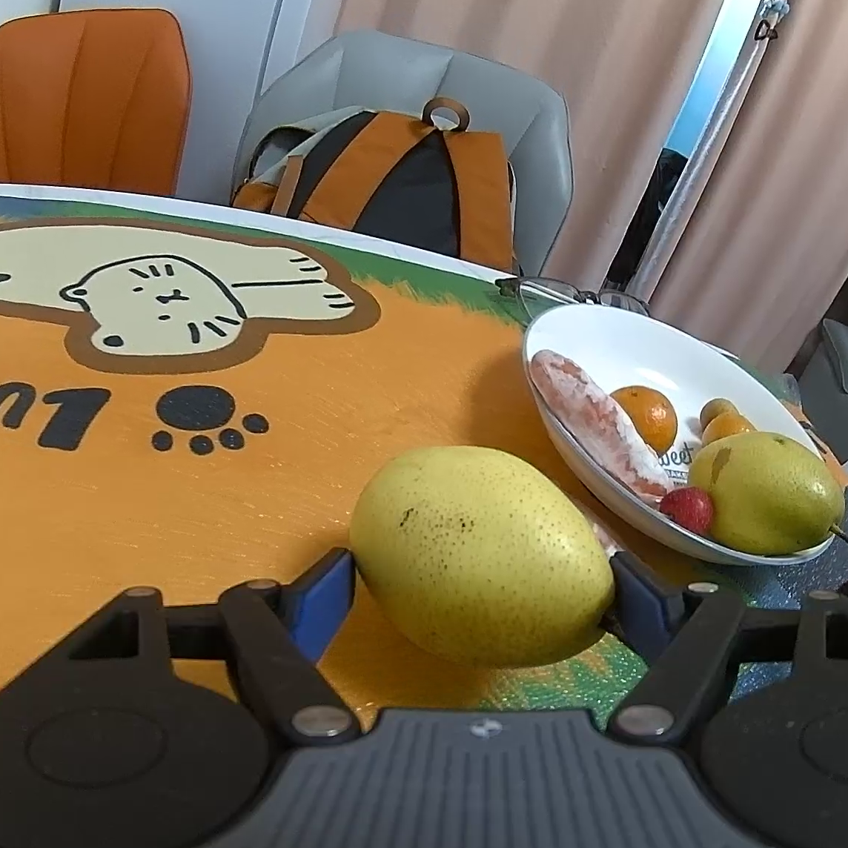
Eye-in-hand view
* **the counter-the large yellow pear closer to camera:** The large yellow pear.
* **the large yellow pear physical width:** 5.5 cm.
